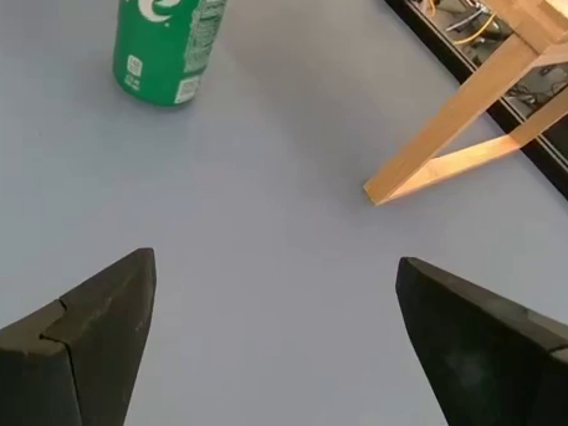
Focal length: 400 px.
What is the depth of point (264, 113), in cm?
34.9
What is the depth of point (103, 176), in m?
0.258
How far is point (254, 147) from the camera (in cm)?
32.1
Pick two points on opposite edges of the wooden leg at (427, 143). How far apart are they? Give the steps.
True span ≈ 14.7 cm
Edges: (372, 199), (527, 45)
Apparent span = √((527 − 372)² + (199 − 45)²) = 218 px
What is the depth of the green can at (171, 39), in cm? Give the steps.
True span ≈ 6.5 cm
Edges: (117, 33), (212, 44)
Apparent span = √((212 − 117)² + (44 − 33)²) = 96 px
Depth = focal length × true span ÷ apparent span = 400 × 6.5 ÷ 96 = 27.1 cm
